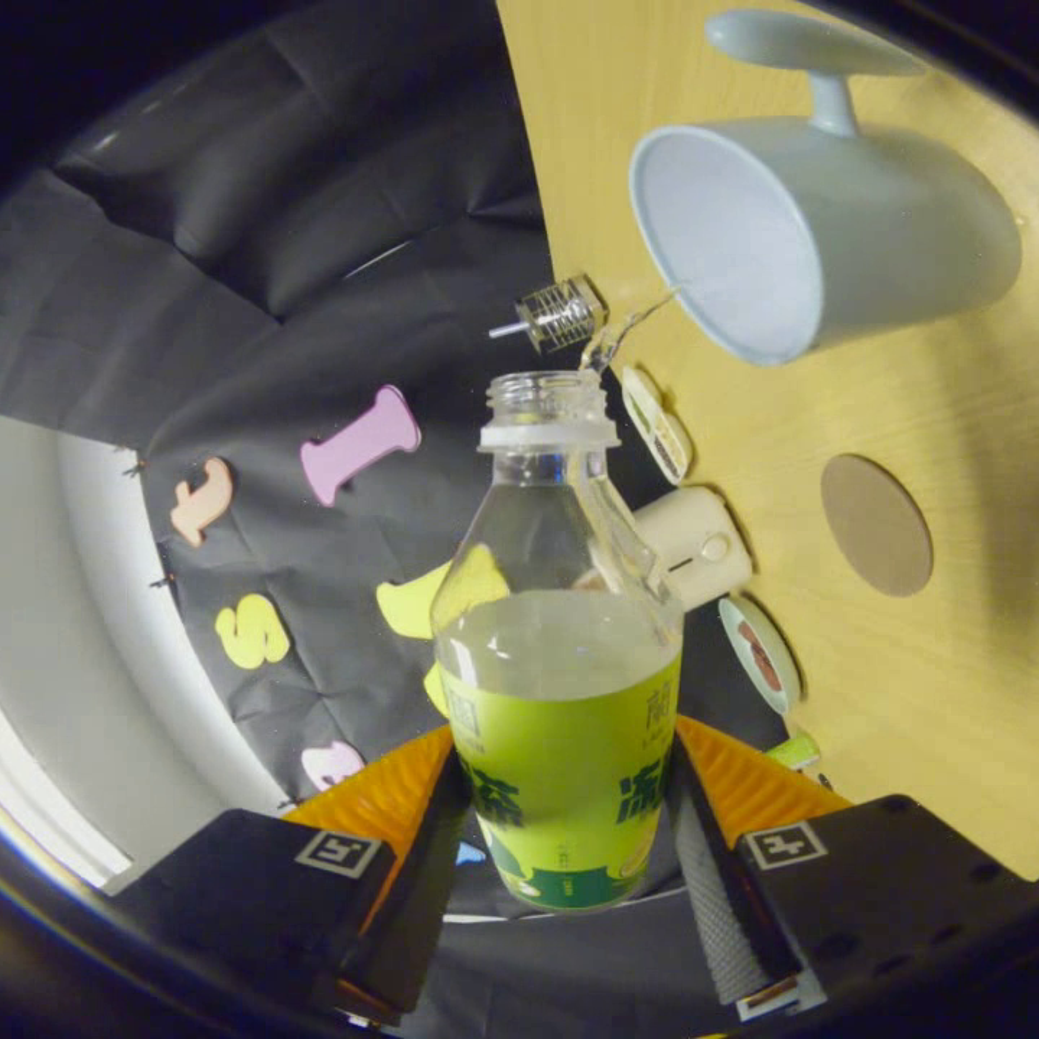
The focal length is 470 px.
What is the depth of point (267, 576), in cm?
94.1
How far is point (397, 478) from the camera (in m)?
0.850
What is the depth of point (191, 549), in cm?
98.5
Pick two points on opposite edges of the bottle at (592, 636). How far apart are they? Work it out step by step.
Physical size ≈ 5.8 cm
Opposite edges: (435, 657), (681, 625)
Apparent size = √((681 - 435)² + (657 - 625)²) = 248 px
